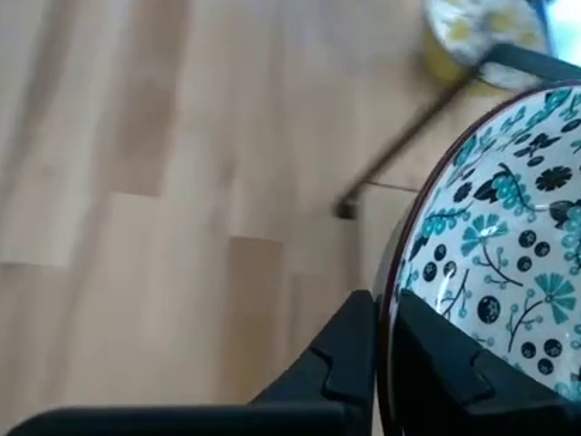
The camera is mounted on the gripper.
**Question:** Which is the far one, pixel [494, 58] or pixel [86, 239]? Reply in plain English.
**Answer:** Between pixel [494, 58] and pixel [86, 239], the one lying at greater depth is pixel [86, 239].

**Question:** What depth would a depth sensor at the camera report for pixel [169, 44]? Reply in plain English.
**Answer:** Pixel [169, 44] has a depth from the camera of 340 millimetres.

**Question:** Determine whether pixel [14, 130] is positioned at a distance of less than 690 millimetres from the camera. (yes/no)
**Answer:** Yes.

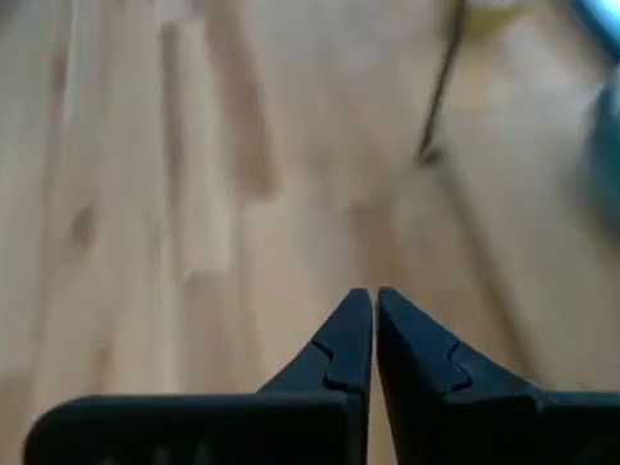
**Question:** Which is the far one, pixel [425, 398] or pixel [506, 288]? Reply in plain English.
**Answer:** Between pixel [425, 398] and pixel [506, 288], the one lying at greater depth is pixel [506, 288].

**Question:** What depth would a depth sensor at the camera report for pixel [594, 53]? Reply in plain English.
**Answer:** Pixel [594, 53] has a depth from the camera of 381 millimetres.

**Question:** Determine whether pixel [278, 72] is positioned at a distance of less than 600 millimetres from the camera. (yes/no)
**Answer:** Yes.

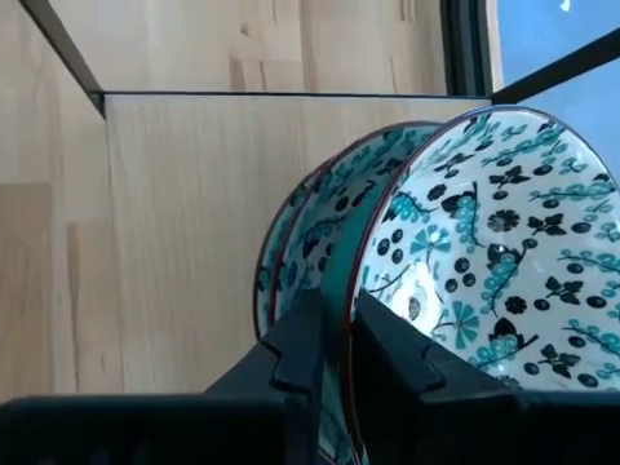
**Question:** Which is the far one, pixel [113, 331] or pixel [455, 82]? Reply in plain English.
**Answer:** Between pixel [113, 331] and pixel [455, 82], the one lying at greater depth is pixel [455, 82].

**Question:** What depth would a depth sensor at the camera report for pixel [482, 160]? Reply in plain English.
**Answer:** Pixel [482, 160] has a depth from the camera of 139 millimetres.

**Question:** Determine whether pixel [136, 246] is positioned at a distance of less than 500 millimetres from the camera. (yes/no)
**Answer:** Yes.

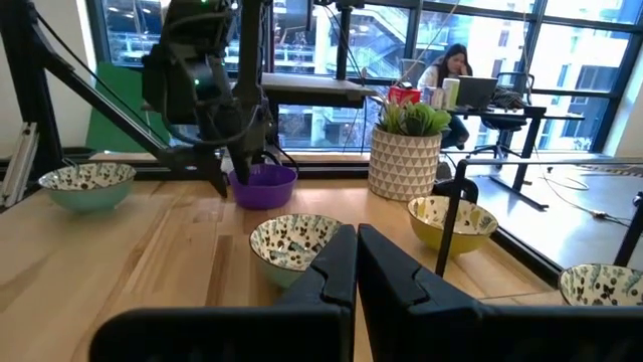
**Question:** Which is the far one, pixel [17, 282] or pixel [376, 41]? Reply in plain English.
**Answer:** Between pixel [17, 282] and pixel [376, 41], the one lying at greater depth is pixel [376, 41].

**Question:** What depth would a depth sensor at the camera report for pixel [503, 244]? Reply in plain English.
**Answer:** Pixel [503, 244] has a depth from the camera of 480 millimetres.

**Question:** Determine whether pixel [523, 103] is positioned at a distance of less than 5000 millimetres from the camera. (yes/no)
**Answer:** Yes.

